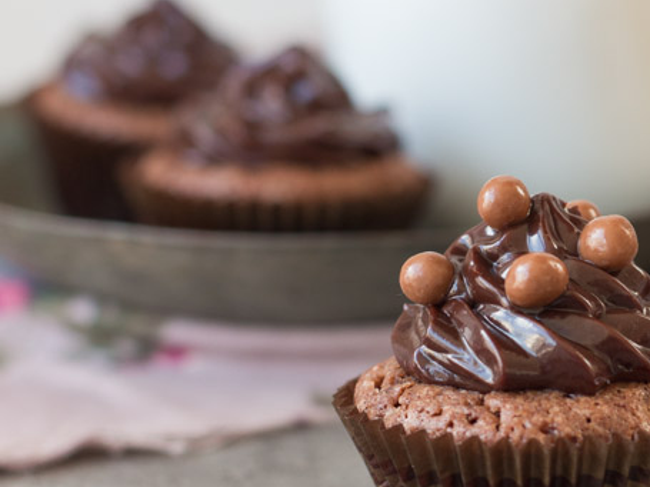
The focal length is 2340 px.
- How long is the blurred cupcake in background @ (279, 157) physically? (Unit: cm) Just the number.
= 6.8
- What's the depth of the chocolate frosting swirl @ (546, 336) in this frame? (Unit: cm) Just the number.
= 40.1
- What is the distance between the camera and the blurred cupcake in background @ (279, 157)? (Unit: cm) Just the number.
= 55.7
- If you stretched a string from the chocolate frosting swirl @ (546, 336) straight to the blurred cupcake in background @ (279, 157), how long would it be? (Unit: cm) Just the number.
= 16.9
